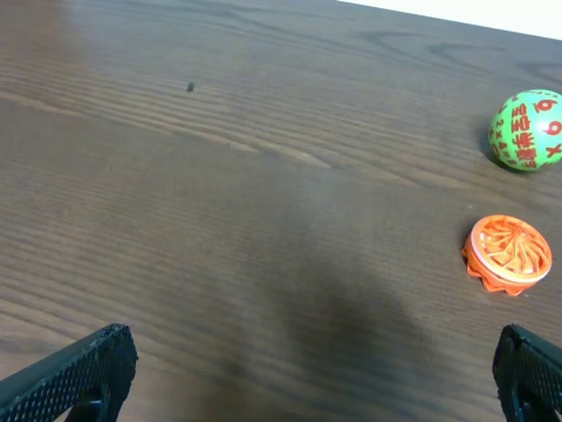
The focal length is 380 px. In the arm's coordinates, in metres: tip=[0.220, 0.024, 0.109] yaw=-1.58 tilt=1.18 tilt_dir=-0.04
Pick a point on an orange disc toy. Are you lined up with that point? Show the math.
Orange disc toy: at (507, 252)
Spot straight below the gripper: below the image
Offset right in the image ≈ 0.137 m
Offset up in the image ≈ 0.105 m
Image right, in the arm's axes = (cos(yaw), sin(yaw)) = (cos(-1.58), sin(-1.58)) = (-0.009, -1.000)
Image up, in the arm's axes = (-sin(yaw), cos(yaw)) = (1.000, -0.009)
Move = offset right × image right + offset up × image up = 0.137 × (-0.009, -1.000) + 0.105 × (1.000, -0.009) = (0.104, -0.138) m
New position = tip + move = (0.220, 0.024) + (0.104, -0.138) = (0.324, -0.114) m
Length of the move = √(0.104² + (-0.138)²) = 0.173 m
Lined up (within 0.02 m)? 0.173 ≥ 0.02, so no
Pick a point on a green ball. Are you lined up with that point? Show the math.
Green ball: at (533, 134)
Spot straight below the gripper: below the image
Offset right in the image ≈ 0.179 m
Offset up in the image ≈ 0.202 m
Image right, in the arm's axes = (cos(yaw), sin(yaw)) = (cos(-1.58), sin(-1.58)) = (-0.009, -1.000)
Image up, in the arm's axes = (-sin(yaw), cos(yaw)) = (1.000, -0.009)
Move = offset right × image right + offset up × image up = 0.179 × (-0.009, -1.000) + 0.202 × (1.000, -0.009) = (0.200, -0.181) m
New position = tip + move = (0.220, 0.024) + (0.200, -0.181) = (0.420, -0.157) m
Length of the move = √(0.200² + (-0.181)²) = 0.270 m
Lined up (within 0.02 m)? 0.270 ≥ 0.02, so no
